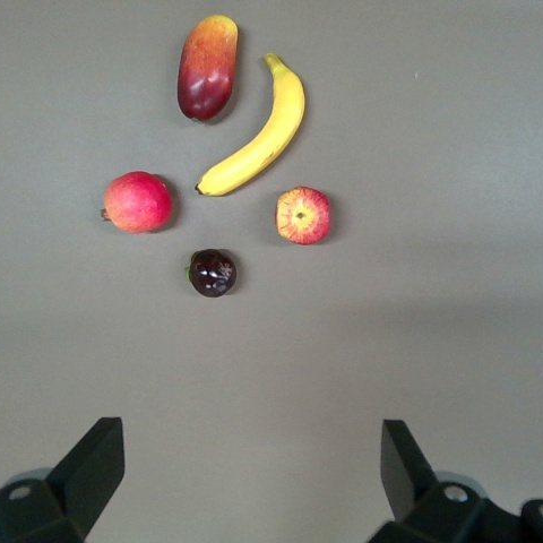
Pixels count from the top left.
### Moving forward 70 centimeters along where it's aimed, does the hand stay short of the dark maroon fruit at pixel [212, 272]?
no

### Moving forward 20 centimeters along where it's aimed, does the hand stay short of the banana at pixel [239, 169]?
yes

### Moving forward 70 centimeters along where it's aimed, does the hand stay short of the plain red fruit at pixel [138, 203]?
no

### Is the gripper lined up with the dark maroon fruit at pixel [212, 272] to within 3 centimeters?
no

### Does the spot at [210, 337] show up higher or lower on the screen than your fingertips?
higher

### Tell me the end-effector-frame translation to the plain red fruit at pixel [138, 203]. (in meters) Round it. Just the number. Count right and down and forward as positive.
[-0.16, -0.12, 0.36]

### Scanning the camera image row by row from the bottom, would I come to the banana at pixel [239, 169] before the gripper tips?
no

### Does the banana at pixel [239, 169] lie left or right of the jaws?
left

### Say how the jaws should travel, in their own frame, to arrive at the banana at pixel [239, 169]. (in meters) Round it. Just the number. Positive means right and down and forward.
[-0.04, -0.16, 0.38]

